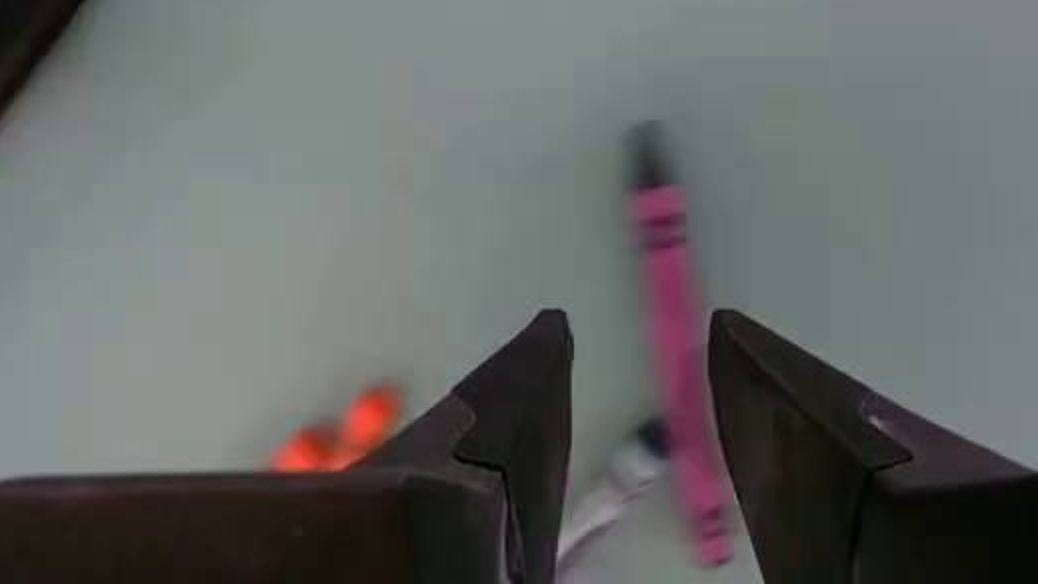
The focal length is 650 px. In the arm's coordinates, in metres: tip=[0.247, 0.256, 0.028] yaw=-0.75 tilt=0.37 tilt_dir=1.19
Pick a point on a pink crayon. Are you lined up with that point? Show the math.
Pink crayon: at (667, 365)
Spot straight below the gripper: (647, 315)
Gap right in the image ~ 0.005 m
Gap up in the image ~ -0.011 m
Image right, in the arm's axes = (cos(yaw), sin(yaw)) = (cos(-0.75), sin(-0.75)) = (0.732, -0.682)
Image up, in the arm's axes = (-sin(yaw), cos(yaw)) = (0.682, 0.732)
Move = gap right * image right + gap up * image up = 0.005 * (0.732, -0.682) + (-0.011) * (0.682, 0.732) = (-0.004, -0.011) m
Target = tip + move = (0.247, 0.256) + (-0.004, -0.011) = (0.243, 0.245) m
Length of the move = sqrt((-0.004)**2 + (-0.011)**2) = 0.012 m
Lined up (within 0.02 m)? 0.012 < 0.02, so yes
